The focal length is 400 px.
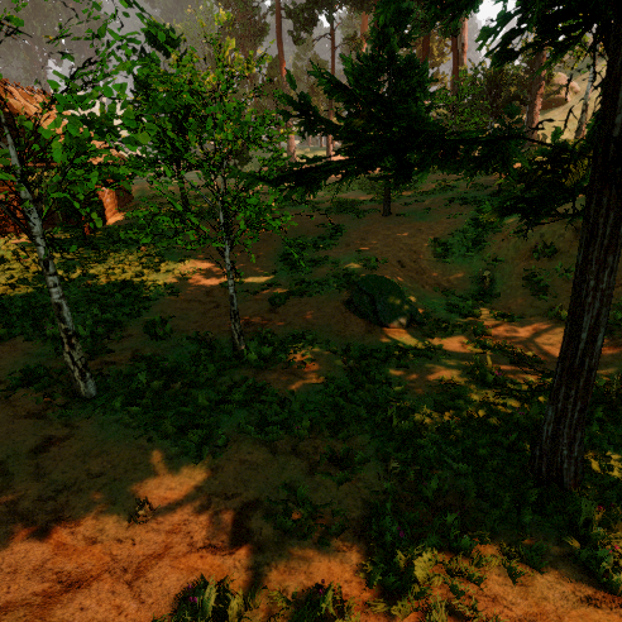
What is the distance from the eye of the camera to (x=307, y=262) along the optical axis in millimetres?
15054

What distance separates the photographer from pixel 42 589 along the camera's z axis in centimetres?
441

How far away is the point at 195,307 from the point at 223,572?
29.7ft

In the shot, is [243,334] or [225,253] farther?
[243,334]

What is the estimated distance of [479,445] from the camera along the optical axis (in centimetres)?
657

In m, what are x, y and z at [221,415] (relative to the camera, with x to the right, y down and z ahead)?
(-1.62, 1.90, 7.35)

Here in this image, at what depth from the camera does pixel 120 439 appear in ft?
22.4

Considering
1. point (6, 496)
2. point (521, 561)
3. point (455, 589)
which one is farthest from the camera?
point (6, 496)

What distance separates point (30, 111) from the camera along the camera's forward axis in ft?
76.6

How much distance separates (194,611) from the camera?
4137mm

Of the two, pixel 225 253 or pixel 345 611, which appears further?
pixel 225 253

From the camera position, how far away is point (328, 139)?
43.5m

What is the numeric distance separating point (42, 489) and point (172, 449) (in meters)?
1.82

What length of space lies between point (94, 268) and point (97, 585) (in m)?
13.1

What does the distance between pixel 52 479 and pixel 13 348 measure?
18.7 feet

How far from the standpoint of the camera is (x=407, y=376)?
867 cm

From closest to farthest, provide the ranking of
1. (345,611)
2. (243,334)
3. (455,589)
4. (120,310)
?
(345,611) → (455,589) → (243,334) → (120,310)

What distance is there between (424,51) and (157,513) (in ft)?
128

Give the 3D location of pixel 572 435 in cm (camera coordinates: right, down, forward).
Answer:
(356, 171, 548)

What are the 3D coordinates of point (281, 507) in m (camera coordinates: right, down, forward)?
(-0.41, 2.73, 5.58)

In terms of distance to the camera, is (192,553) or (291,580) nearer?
(291,580)

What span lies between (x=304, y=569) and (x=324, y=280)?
9271 mm

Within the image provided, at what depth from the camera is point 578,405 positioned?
5.32 m
